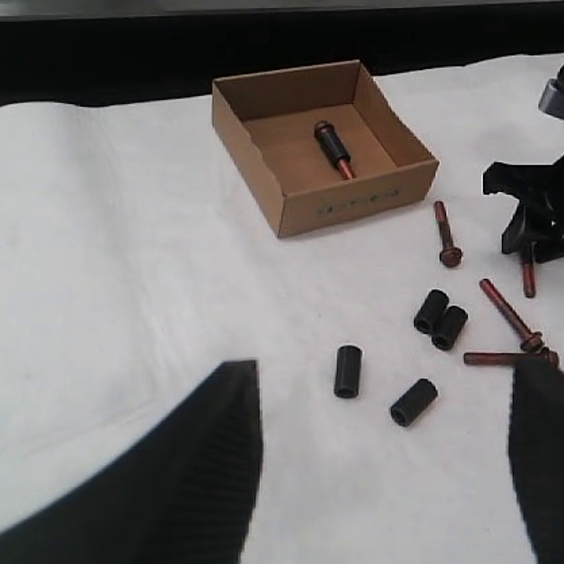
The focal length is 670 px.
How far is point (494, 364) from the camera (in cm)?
52.9
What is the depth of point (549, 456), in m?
0.097
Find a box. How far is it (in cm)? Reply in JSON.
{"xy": [264, 111], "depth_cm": 64.9}
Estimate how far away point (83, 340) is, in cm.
46.4
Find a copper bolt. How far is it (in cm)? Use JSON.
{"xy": [472, 357], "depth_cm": 52.2}
